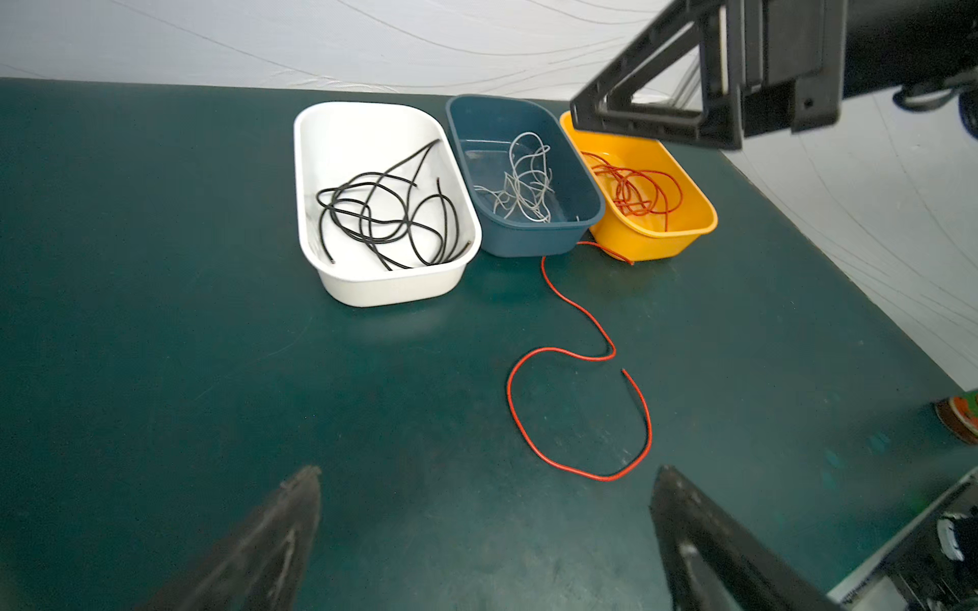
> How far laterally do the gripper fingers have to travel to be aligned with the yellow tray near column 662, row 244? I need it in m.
right by 0.227 m
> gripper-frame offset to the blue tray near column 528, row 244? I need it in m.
right by 0.057 m / down by 0.038 m / forward by 0.308 m
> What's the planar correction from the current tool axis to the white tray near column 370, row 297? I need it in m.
left by 0.101 m / down by 0.057 m
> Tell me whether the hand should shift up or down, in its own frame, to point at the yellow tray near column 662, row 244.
down
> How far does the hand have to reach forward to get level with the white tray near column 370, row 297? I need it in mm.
225 mm
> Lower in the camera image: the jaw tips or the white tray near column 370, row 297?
the jaw tips
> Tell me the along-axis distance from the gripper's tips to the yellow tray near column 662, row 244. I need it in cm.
33.9 cm
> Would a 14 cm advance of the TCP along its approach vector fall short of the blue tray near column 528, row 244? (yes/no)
yes
